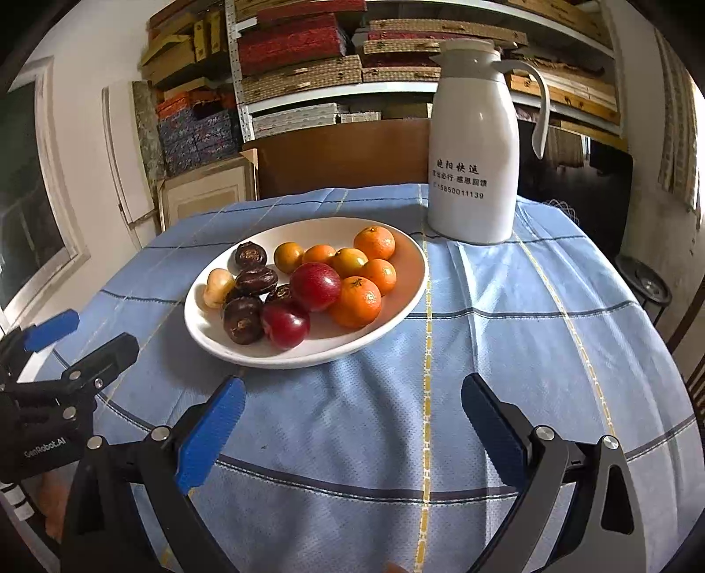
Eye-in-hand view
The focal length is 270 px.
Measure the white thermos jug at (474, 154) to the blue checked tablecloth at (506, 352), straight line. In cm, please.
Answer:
Around 24.3 cm.
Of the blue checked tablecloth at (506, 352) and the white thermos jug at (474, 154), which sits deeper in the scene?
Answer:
The white thermos jug is the farther one.
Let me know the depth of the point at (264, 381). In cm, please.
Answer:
I'd say 20.8 cm.
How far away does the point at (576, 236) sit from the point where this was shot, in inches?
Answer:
Roughly 12.7 in from the viewpoint.
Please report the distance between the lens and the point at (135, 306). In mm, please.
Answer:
Its depth is about 319 mm.
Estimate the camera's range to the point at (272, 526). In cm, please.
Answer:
It's about 11.6 cm away.
